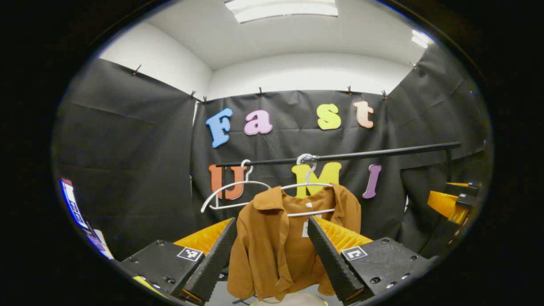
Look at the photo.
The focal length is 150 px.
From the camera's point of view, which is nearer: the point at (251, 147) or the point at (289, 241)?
the point at (289, 241)
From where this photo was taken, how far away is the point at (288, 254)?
296 millimeters
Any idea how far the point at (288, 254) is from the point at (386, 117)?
1128 millimeters
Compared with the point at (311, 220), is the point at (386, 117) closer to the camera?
no
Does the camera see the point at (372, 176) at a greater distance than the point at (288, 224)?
yes
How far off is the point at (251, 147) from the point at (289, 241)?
734 millimeters
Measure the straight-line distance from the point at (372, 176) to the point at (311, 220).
867 millimeters
